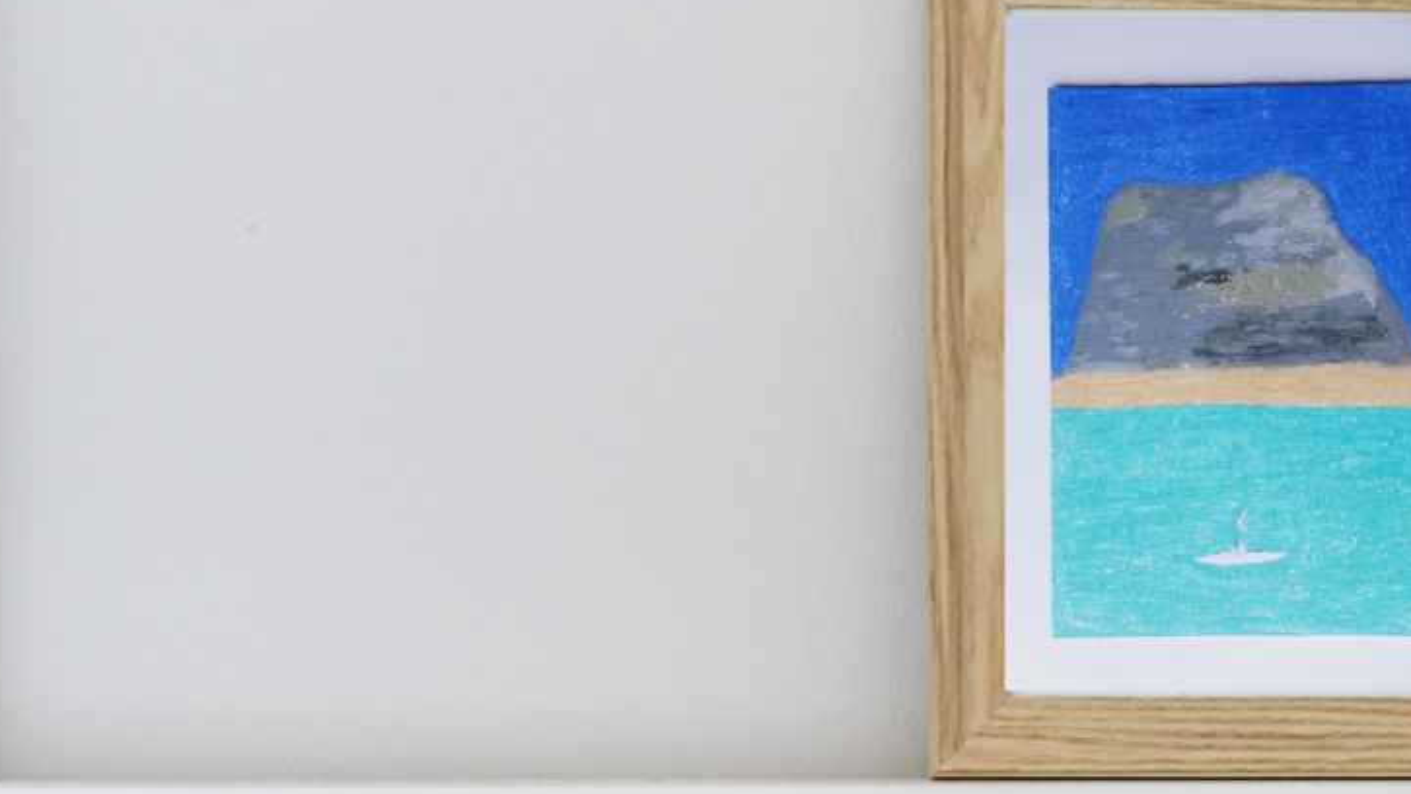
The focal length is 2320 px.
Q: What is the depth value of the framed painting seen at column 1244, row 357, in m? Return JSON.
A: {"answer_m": 0.953}
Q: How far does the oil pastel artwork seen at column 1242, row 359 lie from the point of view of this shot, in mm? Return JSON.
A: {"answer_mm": 953}
